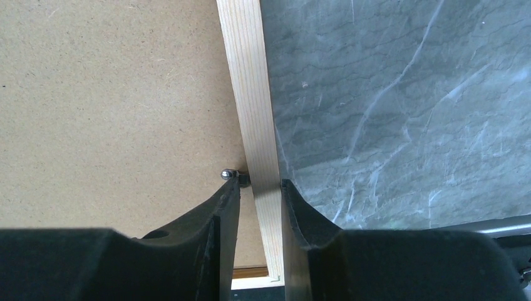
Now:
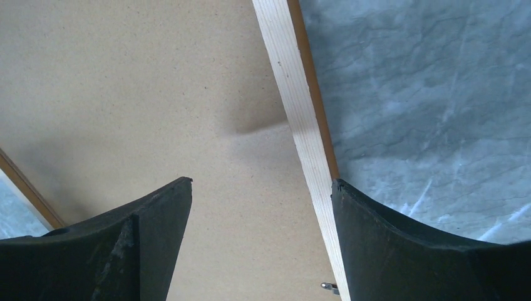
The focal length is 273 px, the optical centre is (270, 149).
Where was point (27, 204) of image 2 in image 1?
out of view
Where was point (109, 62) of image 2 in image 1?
out of view
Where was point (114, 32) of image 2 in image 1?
out of view
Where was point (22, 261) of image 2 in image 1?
on the gripper
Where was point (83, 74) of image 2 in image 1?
out of view
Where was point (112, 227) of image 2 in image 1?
on the gripper
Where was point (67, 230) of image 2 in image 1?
on the gripper
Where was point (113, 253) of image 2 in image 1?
on the gripper
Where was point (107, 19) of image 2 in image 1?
out of view
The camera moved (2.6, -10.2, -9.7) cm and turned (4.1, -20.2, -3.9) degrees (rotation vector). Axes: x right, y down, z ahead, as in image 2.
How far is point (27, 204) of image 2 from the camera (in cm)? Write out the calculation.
Same point in image 1: out of view, so can't triangulate
Depth ≈ 29.9 cm
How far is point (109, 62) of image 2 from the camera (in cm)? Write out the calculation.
Same point in image 1: out of view, so can't triangulate
Depth ≈ 18.0 cm
